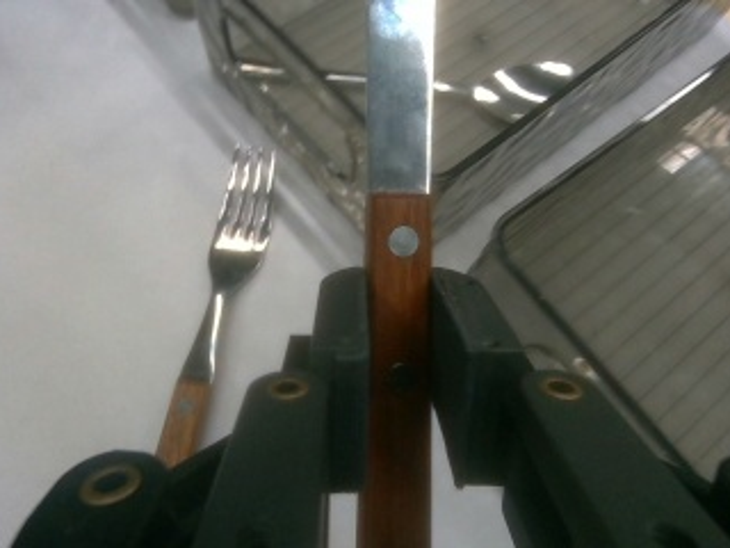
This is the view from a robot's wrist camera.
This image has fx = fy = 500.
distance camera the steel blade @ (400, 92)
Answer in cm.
About 8.3 centimetres
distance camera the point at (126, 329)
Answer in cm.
About 20.5 centimetres
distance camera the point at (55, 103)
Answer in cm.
About 24.2 centimetres
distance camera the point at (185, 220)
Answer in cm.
About 22.4 centimetres
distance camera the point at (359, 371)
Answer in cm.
About 6.8 centimetres
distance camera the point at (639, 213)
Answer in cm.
About 24.2 centimetres
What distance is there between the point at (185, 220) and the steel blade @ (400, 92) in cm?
About 16.6 centimetres
